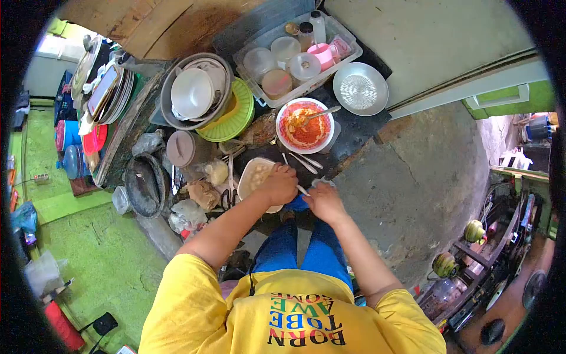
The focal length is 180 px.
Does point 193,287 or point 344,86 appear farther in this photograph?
point 344,86

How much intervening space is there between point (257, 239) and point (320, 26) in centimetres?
123.6

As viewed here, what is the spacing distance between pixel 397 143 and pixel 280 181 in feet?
3.470

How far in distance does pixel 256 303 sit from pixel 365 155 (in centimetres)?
113.8

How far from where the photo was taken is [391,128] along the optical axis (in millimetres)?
1087

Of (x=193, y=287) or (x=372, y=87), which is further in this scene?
(x=372, y=87)

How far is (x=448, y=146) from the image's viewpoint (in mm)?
1041

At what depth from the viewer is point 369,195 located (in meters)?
1.182

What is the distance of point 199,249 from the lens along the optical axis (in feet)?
1.010

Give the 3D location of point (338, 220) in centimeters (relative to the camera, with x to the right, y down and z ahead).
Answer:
(13.4, 12.2, 44.7)

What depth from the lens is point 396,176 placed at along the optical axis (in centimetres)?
115.0

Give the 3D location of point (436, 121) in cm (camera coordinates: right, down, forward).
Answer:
(121.8, -41.7, 105.6)

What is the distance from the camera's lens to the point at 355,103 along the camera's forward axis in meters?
0.530

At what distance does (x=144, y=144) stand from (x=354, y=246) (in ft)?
2.362

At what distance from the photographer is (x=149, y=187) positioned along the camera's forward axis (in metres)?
0.504

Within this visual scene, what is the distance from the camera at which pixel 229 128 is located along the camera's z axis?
50.0cm

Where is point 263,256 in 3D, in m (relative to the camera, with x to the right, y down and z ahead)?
(-0.088, 0.316, 0.636)

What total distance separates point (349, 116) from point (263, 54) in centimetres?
34.7

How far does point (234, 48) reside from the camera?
1.421 ft

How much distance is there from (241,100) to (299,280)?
20.93 inches
